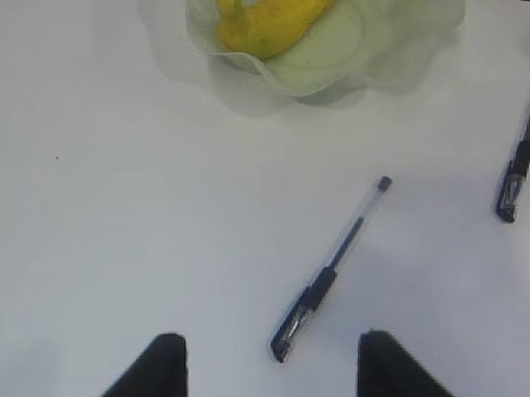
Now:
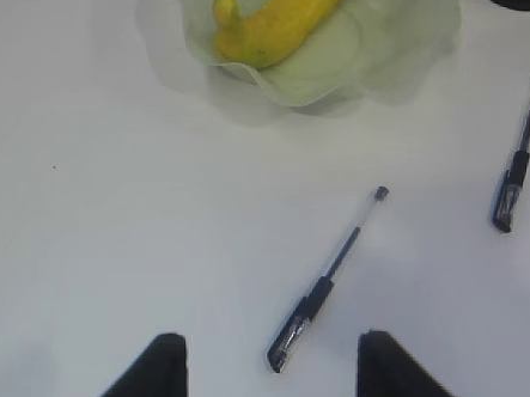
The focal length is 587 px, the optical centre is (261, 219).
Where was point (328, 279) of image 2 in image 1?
[331, 269]
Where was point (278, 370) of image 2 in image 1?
[281, 359]
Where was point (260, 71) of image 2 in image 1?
[263, 60]
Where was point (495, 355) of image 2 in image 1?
[498, 345]
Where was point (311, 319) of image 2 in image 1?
[314, 309]
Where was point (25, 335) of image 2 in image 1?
[30, 325]
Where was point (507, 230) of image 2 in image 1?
[511, 220]
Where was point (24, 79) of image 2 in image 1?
[26, 69]
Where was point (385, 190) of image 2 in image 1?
[389, 180]
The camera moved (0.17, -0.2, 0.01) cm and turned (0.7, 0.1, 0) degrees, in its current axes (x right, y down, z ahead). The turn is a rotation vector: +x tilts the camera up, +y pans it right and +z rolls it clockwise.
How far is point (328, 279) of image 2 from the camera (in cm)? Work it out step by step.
In image 1: (331, 269)
Lens distortion: small
Without the rotation = (331, 269) rotated by (-0.7, -0.1, 0) degrees = (330, 276)
Disparity in y = 276 - 279 = -3 px, too small to triangulate
Estimated depth ≈ 38.0 cm
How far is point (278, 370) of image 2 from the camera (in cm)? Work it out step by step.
In image 1: (281, 359)
Lens distortion: small
Without the rotation = (281, 359) rotated by (-0.7, -0.1, 0) degrees = (280, 367)
Disparity in y = 367 - 370 = -3 px, too small to triangulate
Estimated depth ≈ 35.5 cm
